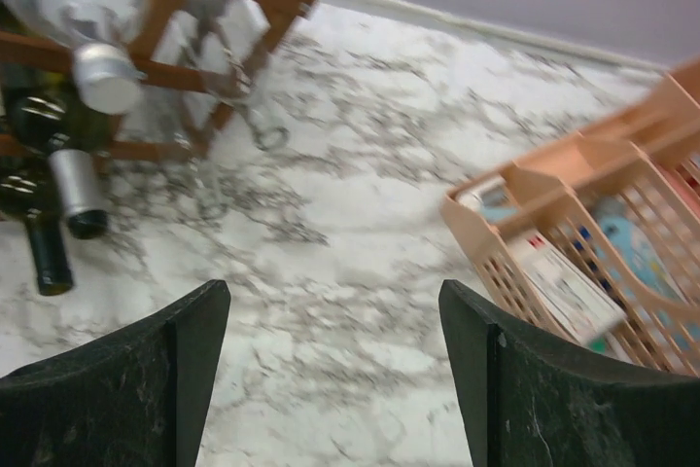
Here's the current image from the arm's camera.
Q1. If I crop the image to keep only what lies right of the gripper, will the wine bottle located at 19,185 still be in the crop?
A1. No.

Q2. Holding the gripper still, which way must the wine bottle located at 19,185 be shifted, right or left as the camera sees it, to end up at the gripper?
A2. Right.

